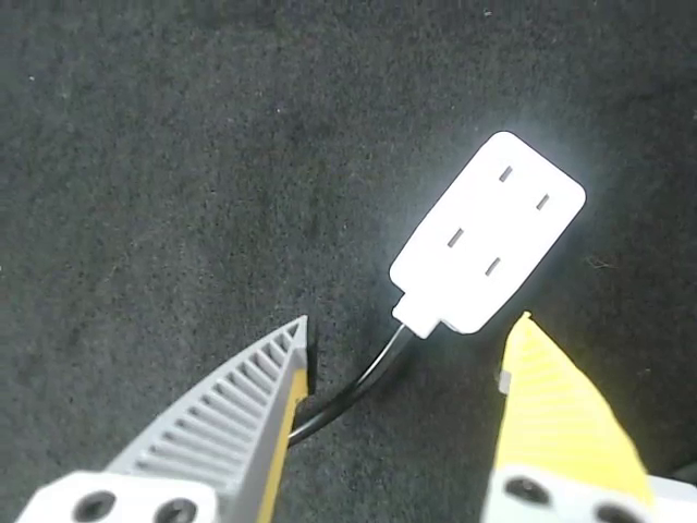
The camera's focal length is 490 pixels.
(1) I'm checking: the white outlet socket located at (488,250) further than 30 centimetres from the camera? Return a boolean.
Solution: false
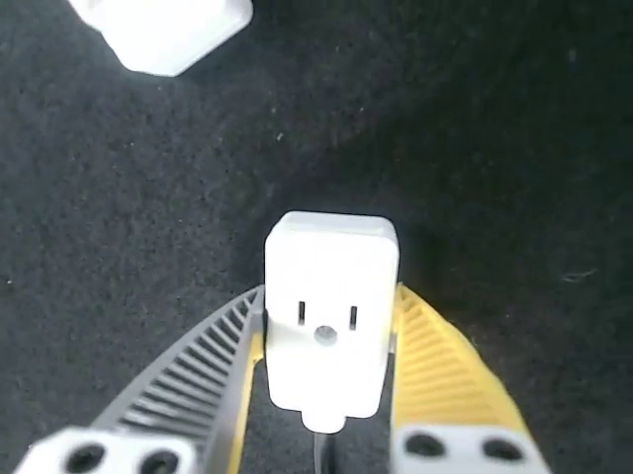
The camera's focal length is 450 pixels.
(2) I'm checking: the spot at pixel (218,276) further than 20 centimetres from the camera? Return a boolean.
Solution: false
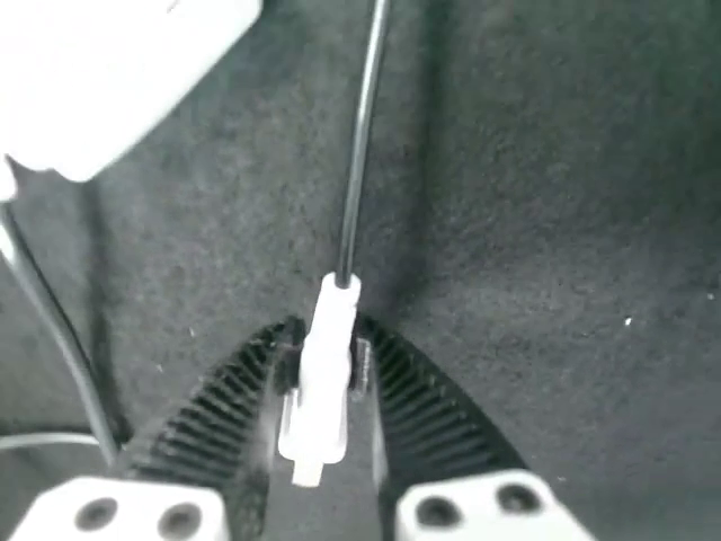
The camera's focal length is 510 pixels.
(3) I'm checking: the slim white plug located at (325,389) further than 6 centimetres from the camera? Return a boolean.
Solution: true
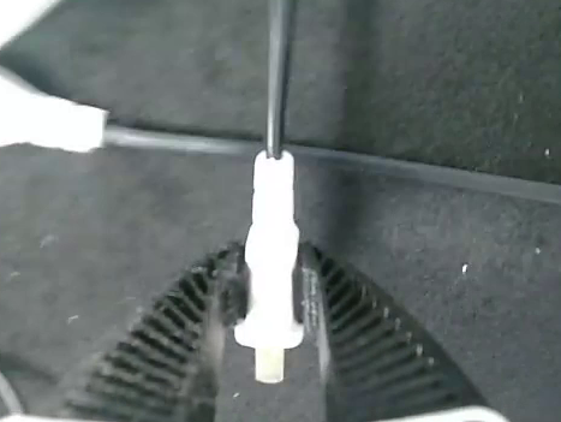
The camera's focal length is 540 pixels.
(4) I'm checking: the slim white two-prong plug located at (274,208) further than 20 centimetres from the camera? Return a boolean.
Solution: false
